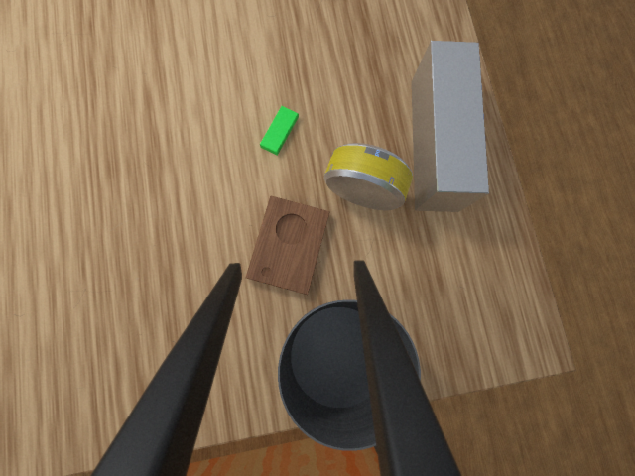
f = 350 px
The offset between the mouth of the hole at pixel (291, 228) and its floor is 6 mm.
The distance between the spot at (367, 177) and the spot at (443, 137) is 90 mm.
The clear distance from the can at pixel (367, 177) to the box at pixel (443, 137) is 16 mm.
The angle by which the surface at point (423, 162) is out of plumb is 0°.
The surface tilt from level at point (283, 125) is 1°.
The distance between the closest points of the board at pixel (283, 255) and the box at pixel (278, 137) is 52 mm.
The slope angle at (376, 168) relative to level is 3°.
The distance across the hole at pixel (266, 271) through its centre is 10 mm.
